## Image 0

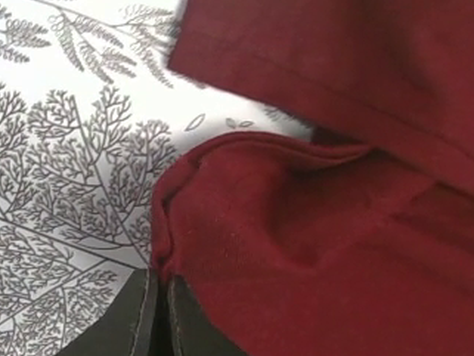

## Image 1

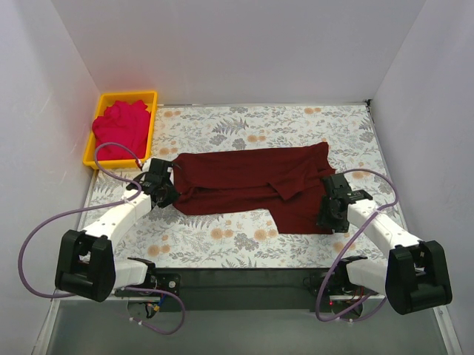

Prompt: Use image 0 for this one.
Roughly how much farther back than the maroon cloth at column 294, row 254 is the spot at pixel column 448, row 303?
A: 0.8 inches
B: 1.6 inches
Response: B

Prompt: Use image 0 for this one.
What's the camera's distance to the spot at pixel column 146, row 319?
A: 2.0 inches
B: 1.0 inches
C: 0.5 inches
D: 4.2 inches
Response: D

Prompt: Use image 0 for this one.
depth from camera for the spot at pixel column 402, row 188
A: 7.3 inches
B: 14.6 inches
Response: A

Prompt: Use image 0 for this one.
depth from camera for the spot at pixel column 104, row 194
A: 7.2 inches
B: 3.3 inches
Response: A

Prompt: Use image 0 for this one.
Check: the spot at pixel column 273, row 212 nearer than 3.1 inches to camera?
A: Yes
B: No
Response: B

